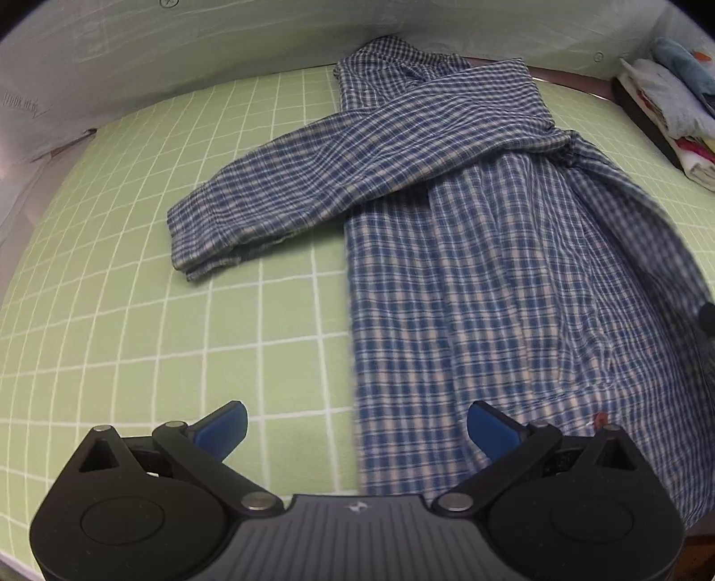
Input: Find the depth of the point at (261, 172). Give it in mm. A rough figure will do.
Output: 260 millimeters
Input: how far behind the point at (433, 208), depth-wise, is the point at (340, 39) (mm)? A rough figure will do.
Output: 169 millimeters
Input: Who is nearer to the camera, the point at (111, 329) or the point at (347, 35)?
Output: the point at (111, 329)
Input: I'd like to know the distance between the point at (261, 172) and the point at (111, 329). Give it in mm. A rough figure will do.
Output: 181 millimeters
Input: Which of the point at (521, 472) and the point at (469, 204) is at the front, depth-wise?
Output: the point at (521, 472)
